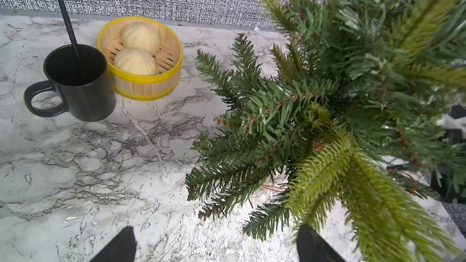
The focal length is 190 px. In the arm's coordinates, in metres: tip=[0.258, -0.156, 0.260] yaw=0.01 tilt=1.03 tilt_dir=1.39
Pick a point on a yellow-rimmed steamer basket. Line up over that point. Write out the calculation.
Yellow-rimmed steamer basket: at (146, 88)
Spot straight below the gripper: (165, 242)
Error right in the picture ≈ -0.069 m
Error up in the picture ≈ 0.240 m
Picture right, in the arm's axes = (cos(yaw), sin(yaw)) = (cos(0.01), sin(0.01)) = (1.000, 0.010)
Picture up, in the arm's axes = (-sin(yaw), cos(yaw)) = (-0.010, 1.000)
Move = error right * picture right + error up * picture up = -0.069 * (1.000, 0.010) + 0.240 * (-0.010, 1.000) = (-0.071, 0.239) m
Target = tip + move = (0.258, -0.156) + (-0.071, 0.239) = (0.187, 0.083) m
Length of the move = sqrt((-0.071)^2 + 0.239^2) = 0.249 m
Lined up before the move (within 0.02 m)? 0.249 >= 0.02, so no
